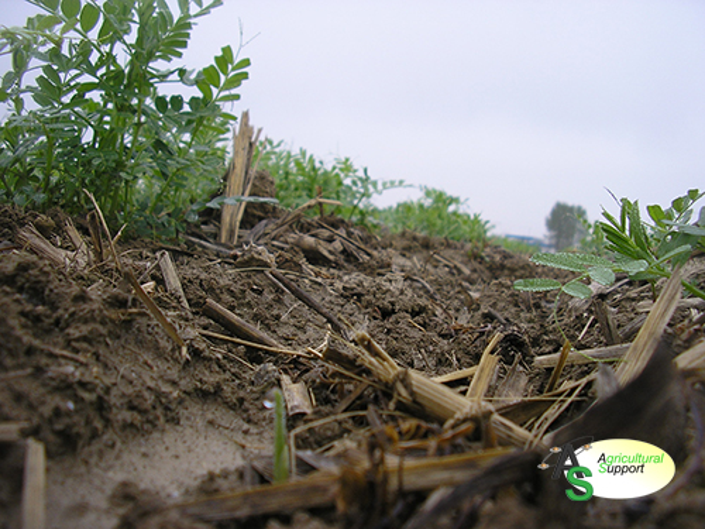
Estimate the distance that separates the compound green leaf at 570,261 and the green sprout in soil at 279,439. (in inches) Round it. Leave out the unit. 6
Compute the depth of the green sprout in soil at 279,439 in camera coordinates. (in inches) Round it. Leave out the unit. 7
